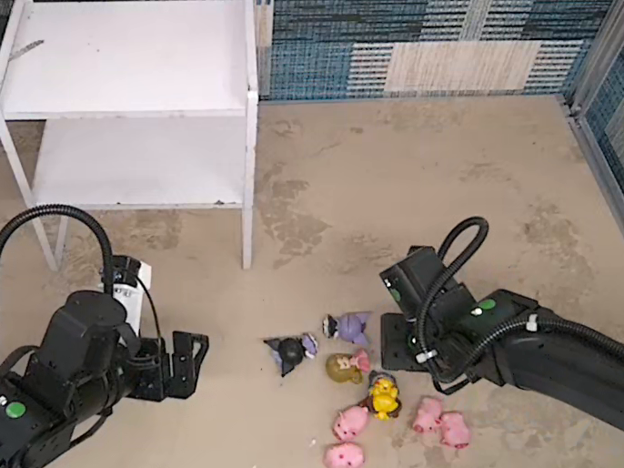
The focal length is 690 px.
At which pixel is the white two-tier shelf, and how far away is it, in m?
(176, 109), 0.765 m
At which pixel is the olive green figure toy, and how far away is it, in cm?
(340, 366), 89.4 cm
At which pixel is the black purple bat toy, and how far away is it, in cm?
(288, 351), 91.7 cm
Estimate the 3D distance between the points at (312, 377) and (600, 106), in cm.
73.6
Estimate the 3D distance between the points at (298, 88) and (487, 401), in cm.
61.5
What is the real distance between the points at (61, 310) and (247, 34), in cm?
39.2
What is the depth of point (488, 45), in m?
1.19
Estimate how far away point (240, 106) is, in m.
0.76
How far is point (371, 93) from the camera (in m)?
1.27
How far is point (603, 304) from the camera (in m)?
0.99
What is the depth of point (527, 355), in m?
0.59
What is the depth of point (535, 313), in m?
0.62
